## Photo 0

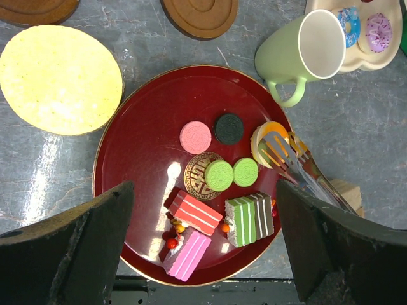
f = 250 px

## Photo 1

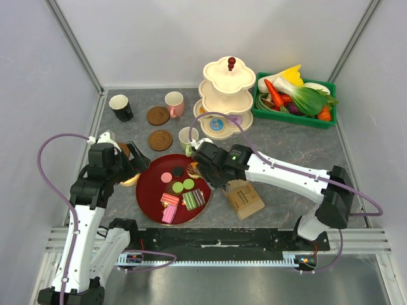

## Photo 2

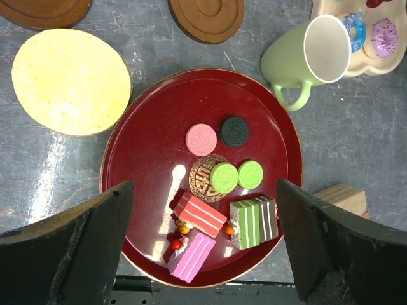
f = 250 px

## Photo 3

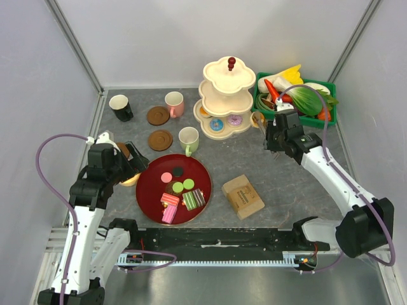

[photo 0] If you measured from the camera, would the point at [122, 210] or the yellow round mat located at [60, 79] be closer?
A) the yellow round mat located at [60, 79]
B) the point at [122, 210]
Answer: B
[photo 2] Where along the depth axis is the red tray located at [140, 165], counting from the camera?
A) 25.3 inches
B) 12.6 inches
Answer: B
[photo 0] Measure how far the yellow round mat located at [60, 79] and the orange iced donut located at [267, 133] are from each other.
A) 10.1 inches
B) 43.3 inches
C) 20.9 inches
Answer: A
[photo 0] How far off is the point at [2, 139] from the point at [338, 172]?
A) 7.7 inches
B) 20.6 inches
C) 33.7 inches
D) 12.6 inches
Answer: B
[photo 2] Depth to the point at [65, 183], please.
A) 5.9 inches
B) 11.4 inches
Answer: B
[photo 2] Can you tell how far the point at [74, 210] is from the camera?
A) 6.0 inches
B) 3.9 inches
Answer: B
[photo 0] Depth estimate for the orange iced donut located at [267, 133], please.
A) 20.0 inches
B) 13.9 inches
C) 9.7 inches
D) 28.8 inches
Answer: B
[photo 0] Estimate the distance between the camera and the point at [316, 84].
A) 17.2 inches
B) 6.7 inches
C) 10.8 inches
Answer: A
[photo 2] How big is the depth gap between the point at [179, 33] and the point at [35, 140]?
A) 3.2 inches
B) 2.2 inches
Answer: B
